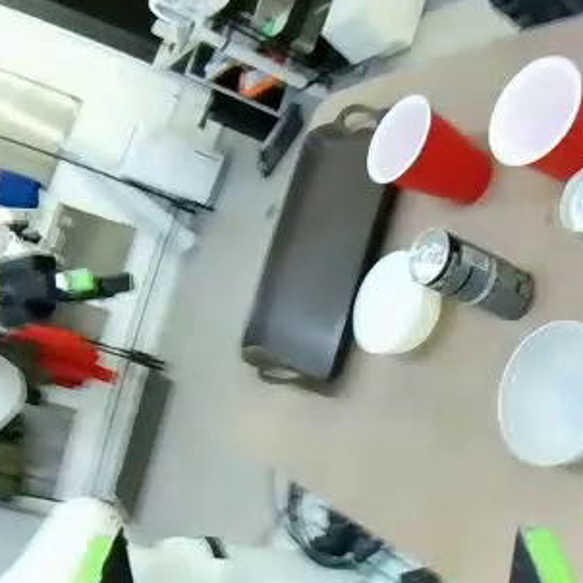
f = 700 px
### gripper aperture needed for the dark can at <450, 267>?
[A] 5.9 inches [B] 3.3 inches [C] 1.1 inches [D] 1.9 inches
[D] 1.9 inches

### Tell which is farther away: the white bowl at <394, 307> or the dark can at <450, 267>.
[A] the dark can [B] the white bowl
[B] the white bowl

